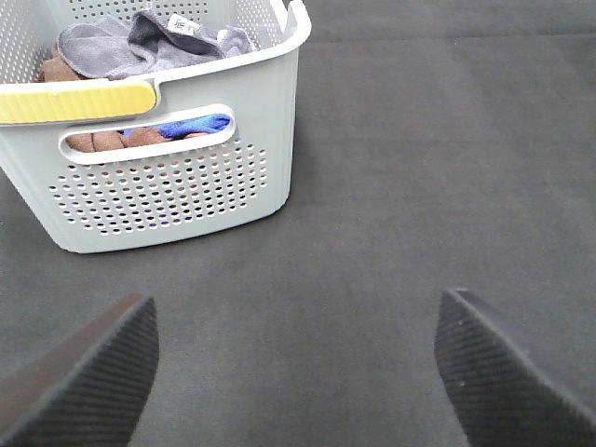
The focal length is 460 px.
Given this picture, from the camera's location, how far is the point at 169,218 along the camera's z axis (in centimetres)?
40.6

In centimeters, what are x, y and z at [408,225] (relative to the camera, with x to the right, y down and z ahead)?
(11.3, 2.3, 46.2)

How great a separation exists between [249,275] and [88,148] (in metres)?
0.190

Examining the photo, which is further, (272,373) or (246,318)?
(246,318)

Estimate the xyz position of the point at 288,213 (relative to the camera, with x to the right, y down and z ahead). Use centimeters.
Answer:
(-0.8, 1.1, 46.9)

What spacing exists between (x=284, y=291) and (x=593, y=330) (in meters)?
0.263

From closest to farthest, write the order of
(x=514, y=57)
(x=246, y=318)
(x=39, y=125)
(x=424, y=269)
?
(x=39, y=125) < (x=246, y=318) < (x=424, y=269) < (x=514, y=57)

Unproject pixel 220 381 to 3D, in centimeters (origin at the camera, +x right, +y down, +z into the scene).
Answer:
(-5.9, 13.8, 35.7)

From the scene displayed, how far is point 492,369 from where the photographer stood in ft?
0.294

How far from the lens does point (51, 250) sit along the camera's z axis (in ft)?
1.423

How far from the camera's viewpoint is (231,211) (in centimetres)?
42.8

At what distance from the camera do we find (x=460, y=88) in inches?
24.42

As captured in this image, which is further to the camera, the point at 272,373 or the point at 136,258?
the point at 136,258

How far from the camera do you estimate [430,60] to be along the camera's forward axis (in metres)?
0.664

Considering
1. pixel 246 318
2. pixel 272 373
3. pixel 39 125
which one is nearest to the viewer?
pixel 39 125

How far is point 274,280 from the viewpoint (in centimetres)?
41.7

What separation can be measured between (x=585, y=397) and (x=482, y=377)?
0.025 m

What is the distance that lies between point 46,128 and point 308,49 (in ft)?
1.470

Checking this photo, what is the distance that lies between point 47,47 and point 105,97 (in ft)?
1.131

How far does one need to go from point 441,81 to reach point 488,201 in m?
0.219

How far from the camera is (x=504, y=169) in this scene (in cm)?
51.8

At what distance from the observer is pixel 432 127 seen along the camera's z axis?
56.4 cm

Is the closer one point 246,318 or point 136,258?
point 246,318
